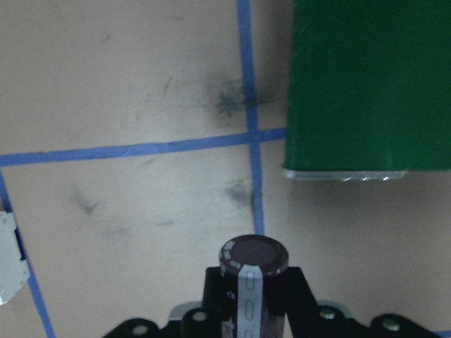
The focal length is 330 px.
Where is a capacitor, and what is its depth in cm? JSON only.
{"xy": [252, 260], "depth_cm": 13.6}
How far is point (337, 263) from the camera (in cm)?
33.1
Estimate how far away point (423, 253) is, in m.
0.326
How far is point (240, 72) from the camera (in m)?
0.272
